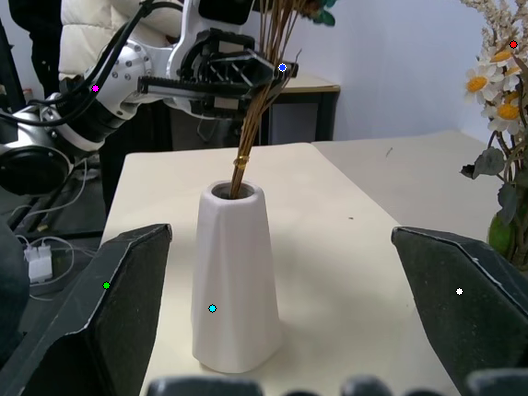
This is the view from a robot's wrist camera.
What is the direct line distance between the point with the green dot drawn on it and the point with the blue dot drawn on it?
About 6.8 inches.

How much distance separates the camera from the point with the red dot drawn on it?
About 6.9 inches.

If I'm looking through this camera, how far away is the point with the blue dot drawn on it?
About 8.2 inches.

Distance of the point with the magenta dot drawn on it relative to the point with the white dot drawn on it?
About 13.3 inches.

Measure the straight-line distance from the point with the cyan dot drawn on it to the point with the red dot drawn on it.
About 9.3 inches.

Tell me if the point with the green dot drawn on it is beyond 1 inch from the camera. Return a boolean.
True

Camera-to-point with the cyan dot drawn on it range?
About 10.4 inches.

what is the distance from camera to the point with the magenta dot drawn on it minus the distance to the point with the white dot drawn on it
About 9.8 inches.

